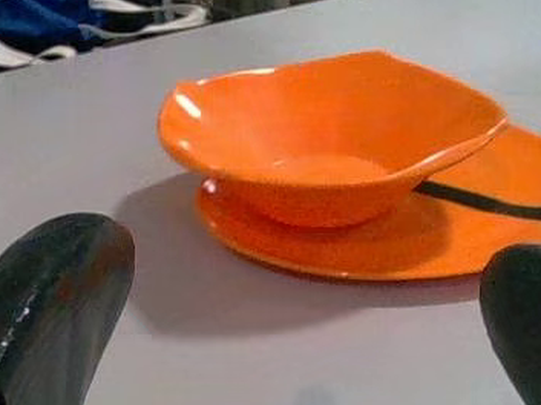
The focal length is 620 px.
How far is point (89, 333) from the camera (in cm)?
8.7
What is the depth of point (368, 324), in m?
0.285
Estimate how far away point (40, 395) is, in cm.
7.2
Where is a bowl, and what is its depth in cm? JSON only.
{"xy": [322, 143], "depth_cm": 41.5}
